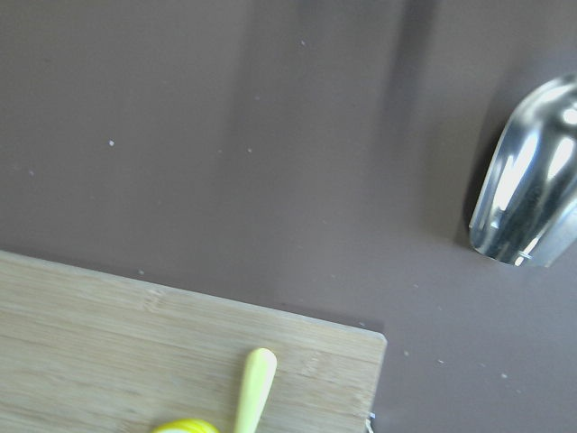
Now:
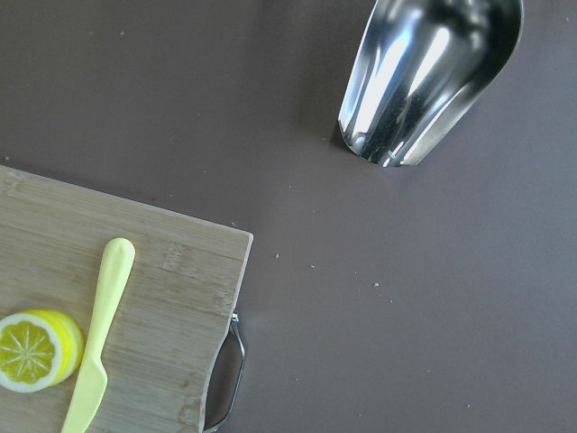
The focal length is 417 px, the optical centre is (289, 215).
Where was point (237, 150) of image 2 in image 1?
[363, 253]
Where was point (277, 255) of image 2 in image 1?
[406, 352]
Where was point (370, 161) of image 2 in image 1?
[499, 259]
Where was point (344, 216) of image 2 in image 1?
[470, 312]
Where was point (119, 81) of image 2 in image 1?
[246, 193]
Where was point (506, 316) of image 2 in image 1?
out of view
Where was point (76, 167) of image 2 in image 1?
[207, 276]
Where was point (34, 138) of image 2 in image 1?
[166, 251]
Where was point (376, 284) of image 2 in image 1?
[503, 376]
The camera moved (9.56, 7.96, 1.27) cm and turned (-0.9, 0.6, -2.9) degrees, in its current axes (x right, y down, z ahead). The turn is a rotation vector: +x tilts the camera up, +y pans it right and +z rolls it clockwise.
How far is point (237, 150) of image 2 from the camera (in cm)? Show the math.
Same point in image 1: (363, 253)
Lens distortion: small
Without the rotation = (363, 253) rotated by (0.9, -0.6, 2.9) degrees = (357, 250)
Parallax in x = 357 - 237 = 120 px
Pixels from centre = 357 - 289 = 68 px
Depth = (focal length × move right - pixels from centre × move ahead) / parallax = (417 × 9.56 - 68 × 1.27) / 120 = (3986.52 - 86.36) / 120 = 3900.16 / 120 = 32.5 cm
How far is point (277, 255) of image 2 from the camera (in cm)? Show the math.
Same point in image 1: (406, 352)
Lens distortion: small
Without the rotation = (406, 352) rotated by (0.9, -0.6, 2.9) degrees = (394, 350)
Parallax in x = 394 - 277 = 117 px
Pixels from centre = 394 - 289 = 105 px
Depth = (focal length × move right - pixels from centre × move ahead) / parallax = (417 × 9.56 - 105 × 1.27) / 117 = (3986.52 - 133.35) / 117 = 3853.17 / 117 = 32.9 cm
